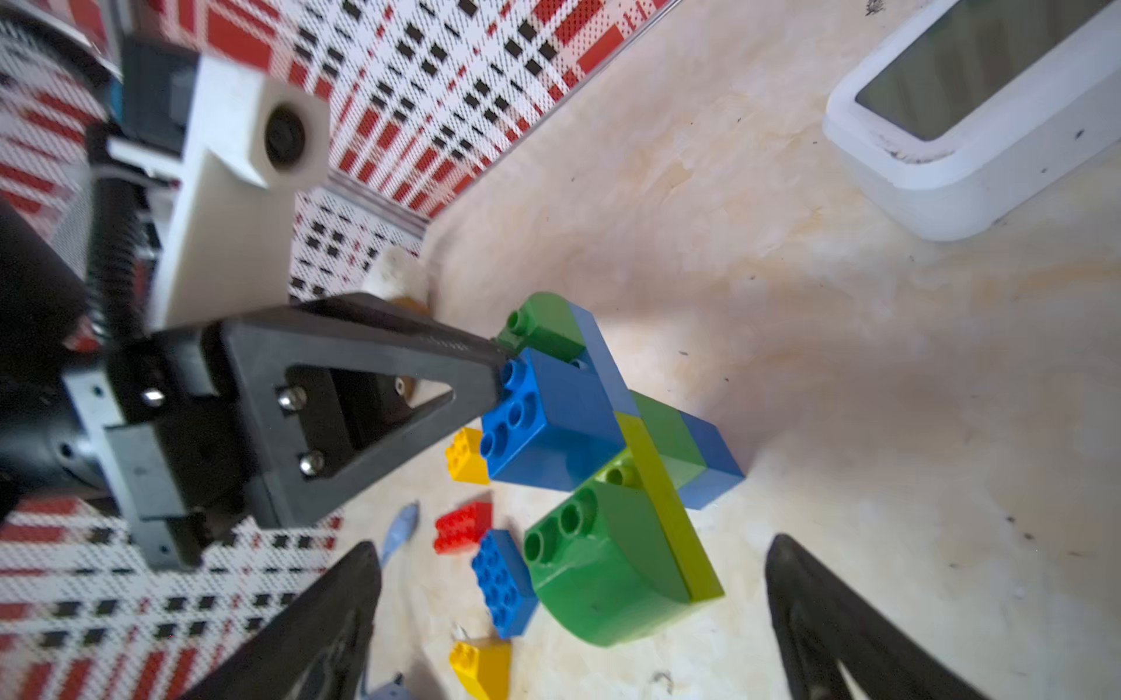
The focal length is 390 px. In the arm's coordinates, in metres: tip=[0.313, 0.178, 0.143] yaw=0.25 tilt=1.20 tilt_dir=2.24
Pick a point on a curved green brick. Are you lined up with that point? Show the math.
Curved green brick: pixel (605, 576)
Where the gripper would land if lowered straight down: (600, 570)
Error right in the picture ≈ -0.001 m
Error up in the picture ≈ -0.001 m
Picture right, in the arm's axes = (cos(yaw), sin(yaw)) = (cos(0.25), sin(0.25)) = (0.969, 0.247)
Picture up, in the arm's axes = (-sin(yaw), cos(yaw)) = (-0.247, 0.969)
Move = error right * picture right + error up * picture up = -0.001 * (0.969, 0.247) + (-0.001) * (-0.247, 0.969) = (-0.001, -0.001) m
New position = tip + move = (0.313, 0.178) + (-0.001, -0.001) = (0.312, 0.177) m
Distance to move = sqrt((-0.001)^2 + (-0.001)^2) = 0.001 m
Lined up (within 0.02 m)? 0.001 < 0.02, so yes
